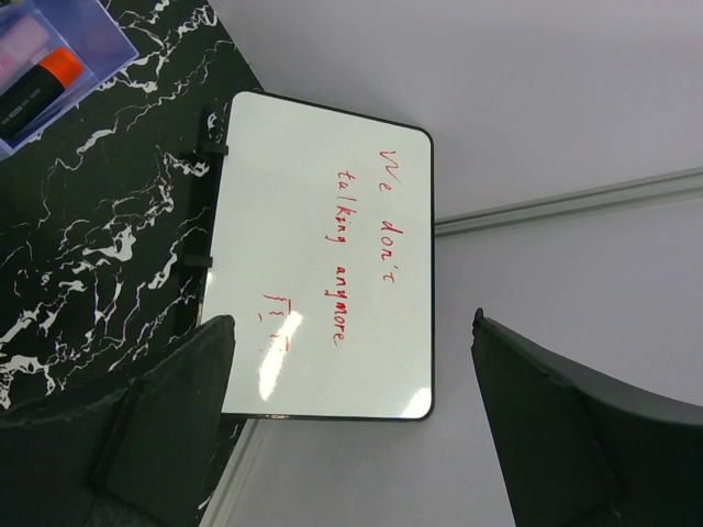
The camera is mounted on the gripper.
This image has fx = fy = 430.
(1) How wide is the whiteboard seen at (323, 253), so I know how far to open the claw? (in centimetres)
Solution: Something like 29.1 centimetres.
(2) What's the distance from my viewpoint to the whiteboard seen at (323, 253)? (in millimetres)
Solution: About 552 millimetres from the camera.
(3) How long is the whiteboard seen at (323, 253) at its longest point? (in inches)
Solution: Roughly 16.2 inches.
